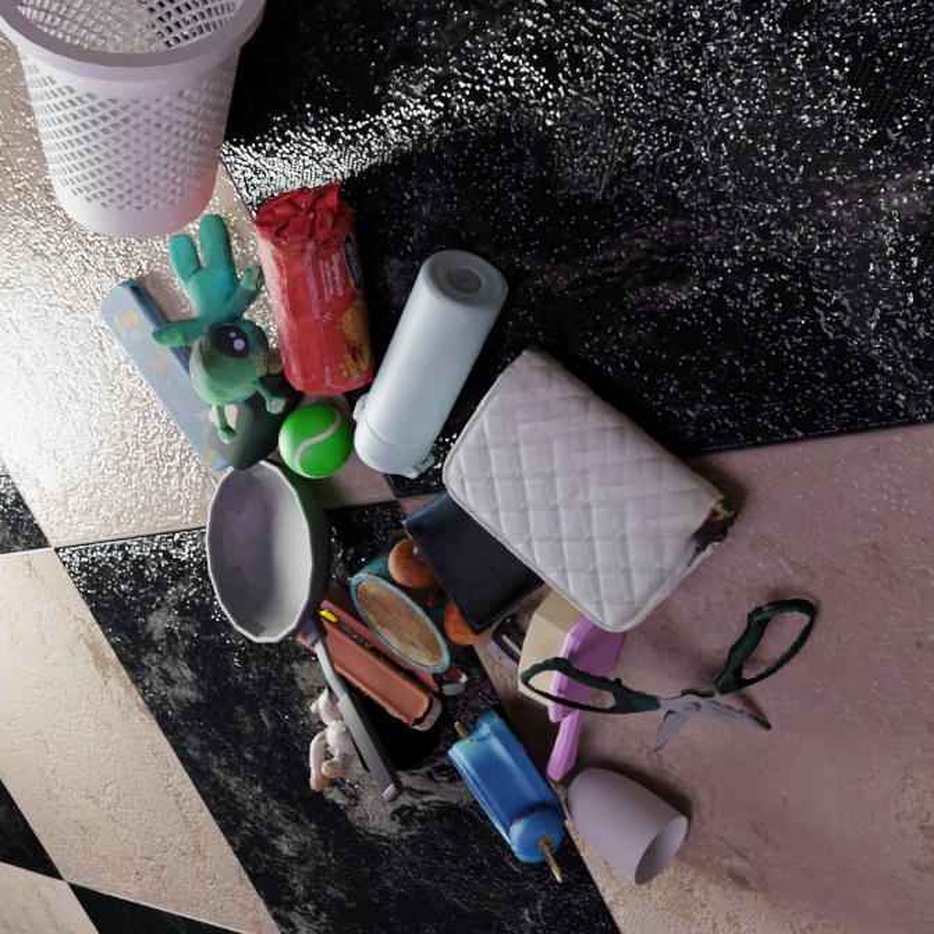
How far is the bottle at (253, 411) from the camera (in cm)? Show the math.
Opposite edges: (208, 467), (291, 385)
Physical size across the line of sight ≈ 10.6 cm
Size in pixels = √((291 - 208)² + (467 - 385)²) = 117 px
Focal length ≈ 1280 px
Distance = focal length × physical size / size in pixels = 1280 × 10.6 / 117 = 116.0 cm
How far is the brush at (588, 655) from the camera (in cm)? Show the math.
Opposite edges: (592, 620), (549, 778)
Physical size across the line of sight ≈ 13.4 cm
Size in pixels = √((592 - 549)² + (778 - 620)²) = 164 px
Distance = focal length × physical size / size in pixels = 1280 × 13.4 / 164 = 104.6 cm
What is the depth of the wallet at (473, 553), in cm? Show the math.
Opposite edges: (425, 504), (509, 609)
Physical size across the line of sight ≈ 10.9 cm
Size in pixels = √((509 - 425)² + (609 - 504)²) = 134 px
Distance = focal length × physical size / size in pixels = 1280 × 10.9 / 134 = 104.1 cm
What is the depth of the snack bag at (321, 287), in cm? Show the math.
Opposite edges: (296, 188), (337, 395)
Physical size across the line of sight ≈ 16.8 cm
Size in pixels = √((337 - 296)² + (395 - 188)²) = 211 px
Distance = focal length × physical size / size in pixels = 1280 × 16.8 / 211 = 101.9 cm
